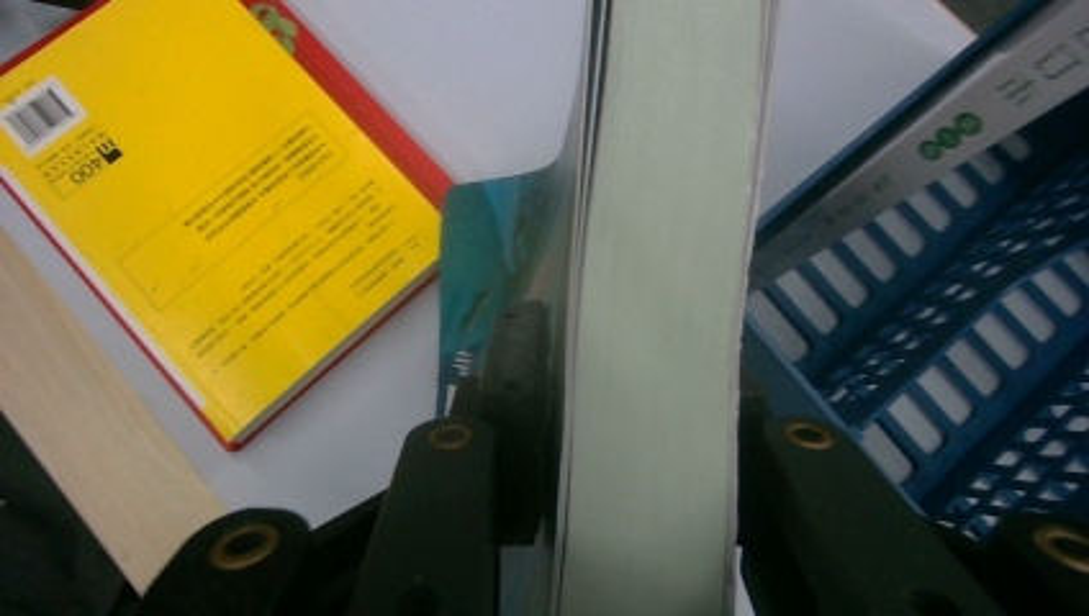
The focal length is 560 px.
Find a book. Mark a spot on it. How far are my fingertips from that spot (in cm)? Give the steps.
Where the fingertips would meet: pixel (587, 341), depth: about 11.2 cm
Book: pixel (240, 222), depth: about 27.2 cm
Forward = object depth - fingertip depth = 27.2 - 11.2 = 16.0 cm
Right of the fingertips: about -15.8 cm
Down from the fingertips: about -4.9 cm
Straight-line distance = sqrt(forward^2 + right^2 + down^2) = sqrt(16.0^2 + (-15.8)^2 + (-4.9)^2) = 23.0 cm
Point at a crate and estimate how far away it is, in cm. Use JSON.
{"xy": [918, 340], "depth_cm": 24.0}
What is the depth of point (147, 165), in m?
0.276
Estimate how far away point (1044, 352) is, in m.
0.308
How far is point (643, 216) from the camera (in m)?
0.068
